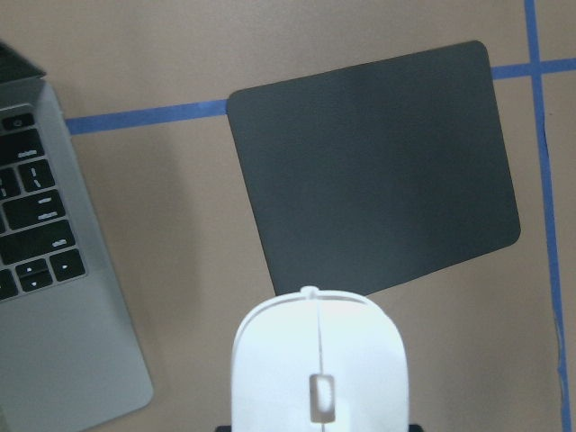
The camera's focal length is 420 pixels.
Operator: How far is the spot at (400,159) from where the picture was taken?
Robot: 31 cm
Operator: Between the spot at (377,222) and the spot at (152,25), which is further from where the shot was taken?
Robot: The spot at (377,222)
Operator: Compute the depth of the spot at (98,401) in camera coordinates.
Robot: 27 cm
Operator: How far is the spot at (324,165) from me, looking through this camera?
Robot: 30 cm
